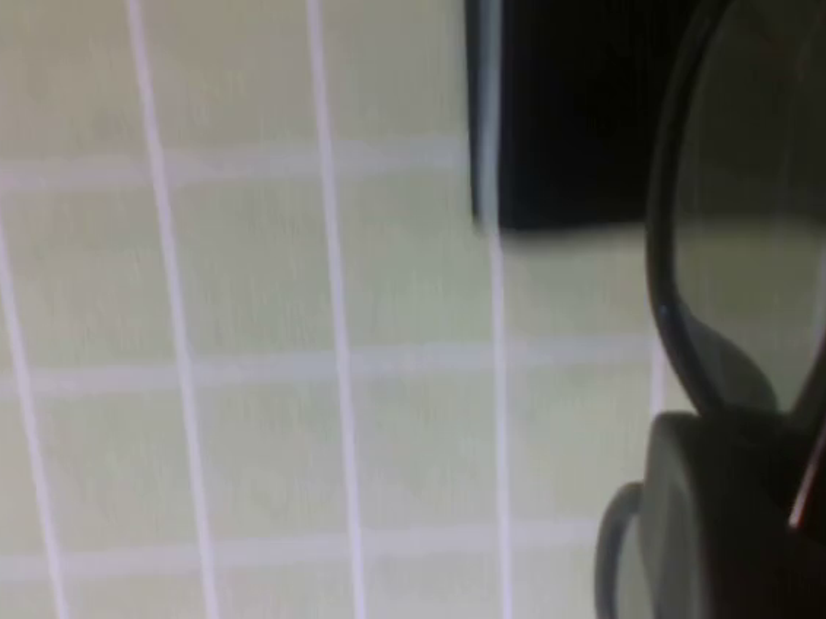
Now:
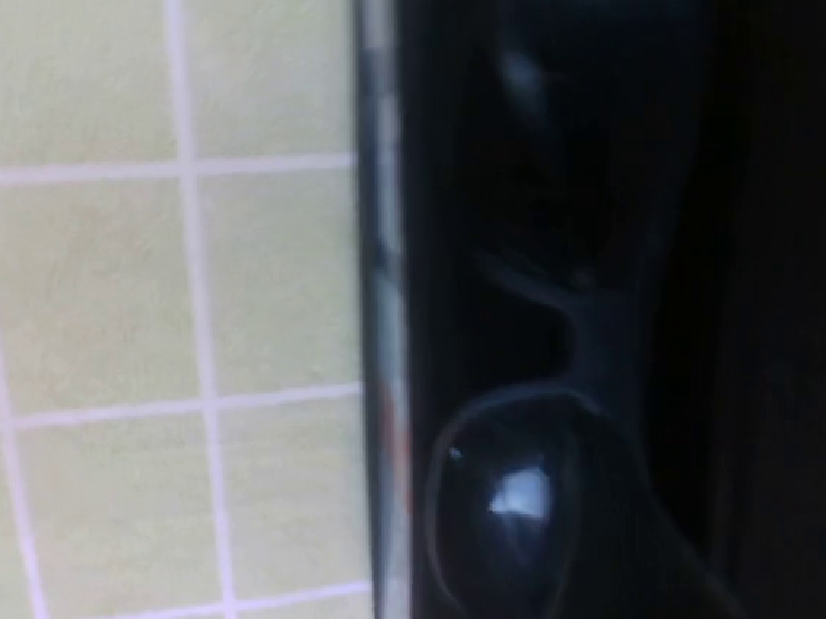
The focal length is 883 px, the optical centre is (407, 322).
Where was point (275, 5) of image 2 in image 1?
out of view
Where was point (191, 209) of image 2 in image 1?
out of view
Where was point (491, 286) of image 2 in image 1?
out of view
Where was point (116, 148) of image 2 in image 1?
out of view
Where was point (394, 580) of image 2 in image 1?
[481, 147]
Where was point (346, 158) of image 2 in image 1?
out of view
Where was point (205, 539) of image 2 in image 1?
[305, 95]
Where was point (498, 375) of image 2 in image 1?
out of view
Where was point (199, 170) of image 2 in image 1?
out of view
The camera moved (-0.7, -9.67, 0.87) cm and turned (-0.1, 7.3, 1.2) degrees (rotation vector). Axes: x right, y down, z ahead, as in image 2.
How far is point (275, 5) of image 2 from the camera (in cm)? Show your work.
In image 1: out of view, so can't triangulate
Depth by eye ≈ 15.8 cm
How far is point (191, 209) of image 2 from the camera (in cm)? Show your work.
In image 1: out of view, so can't triangulate
Depth by eye ≈ 16.6 cm
